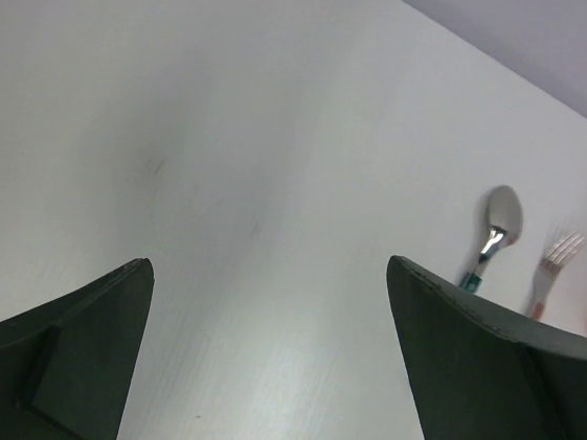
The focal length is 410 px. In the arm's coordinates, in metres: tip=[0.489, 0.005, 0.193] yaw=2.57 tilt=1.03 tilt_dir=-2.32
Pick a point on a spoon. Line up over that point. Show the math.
Spoon: at (503, 208)
Where the gripper would land: (209, 270)
Error right in the image ≈ 0.276 m
Error up in the image ≈ 0.055 m
Image right, in the arm's axes = (cos(yaw), sin(yaw)) = (cos(2.57), sin(2.57)) = (-0.841, 0.541)
Image up, in the arm's axes = (-sin(yaw), cos(yaw)) = (-0.541, -0.841)
Move = error right × image right + error up × image up = 0.276 × (-0.841, 0.541) + 0.055 × (-0.541, -0.841) = (-0.262, 0.103) m
New position = tip + move = (0.489, 0.005) + (-0.262, 0.103) = (0.227, 0.108) m
Distance to move = √((-0.262)² + 0.103²) = 0.282 m
Lined up already (within 0.02 m)? 0.282 ≥ 0.02, so no
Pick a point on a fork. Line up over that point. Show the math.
Fork: at (559, 255)
Where the gripper would land: (209, 270)
Error right in the image ≈ 0.342 m
Error up in the image ≈ 0.012 m
Image right, in the arm's axes = (cos(yaw), sin(yaw)) = (cos(2.57), sin(2.57)) = (-0.841, 0.541)
Image up, in the arm's axes = (-sin(yaw), cos(yaw)) = (-0.541, -0.841)
Move = error right × image right + error up × image up = 0.342 × (-0.841, 0.541) + 0.012 × (-0.541, -0.841) = (-0.294, 0.175) m
New position = tip + move = (0.489, 0.005) + (-0.294, 0.175) = (0.195, 0.180) m
Distance to move = √((-0.294)² + 0.175²) = 0.342 m
Lined up already (within 0.02 m)? 0.342 ≥ 0.02, so no
